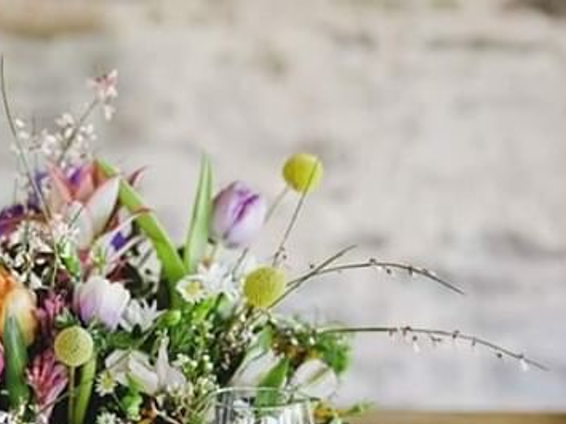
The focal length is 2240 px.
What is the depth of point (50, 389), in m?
1.471
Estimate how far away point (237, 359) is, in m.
1.564
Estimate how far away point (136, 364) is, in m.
1.489
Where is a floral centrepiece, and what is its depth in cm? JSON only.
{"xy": [19, 349], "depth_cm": 147.1}
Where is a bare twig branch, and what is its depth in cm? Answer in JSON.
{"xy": [438, 340], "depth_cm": 145.5}
